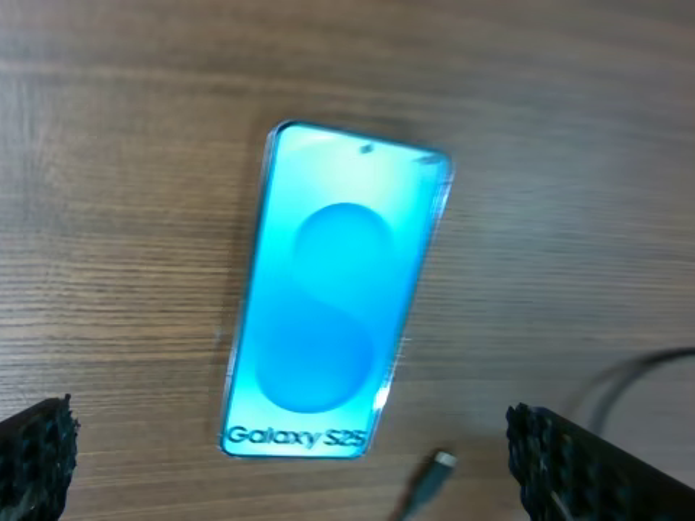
The separation between the fingertips and the phone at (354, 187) measures 10 centimeters.
